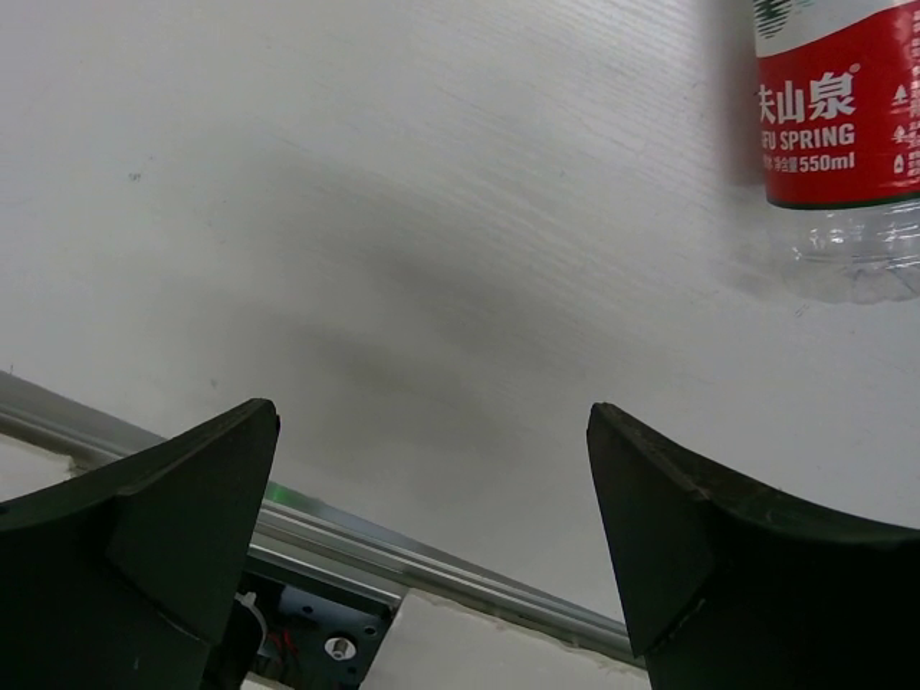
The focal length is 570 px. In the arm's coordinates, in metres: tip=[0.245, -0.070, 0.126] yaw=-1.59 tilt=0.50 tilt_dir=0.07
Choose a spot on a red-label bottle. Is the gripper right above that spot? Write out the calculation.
Red-label bottle: at (841, 130)
Spot straight below the gripper: (452, 291)
Error right in the image ≈ 0.121 m
Error up in the image ≈ 0.069 m
Image right, in the arm's axes = (cos(yaw), sin(yaw)) = (cos(-1.59), sin(-1.59)) = (-0.019, -1.000)
Image up, in the arm's axes = (-sin(yaw), cos(yaw)) = (1.000, -0.019)
Move = error right × image right + error up × image up = 0.121 × (-0.019, -1.000) + 0.069 × (1.000, -0.019) = (0.067, -0.122) m
New position = tip + move = (0.245, -0.070) + (0.067, -0.122) = (0.312, -0.192) m
Length of the move = √(0.067² + (-0.122)²) = 0.139 m
Lined up (within 0.02 m)? 0.139 ≥ 0.02, so no
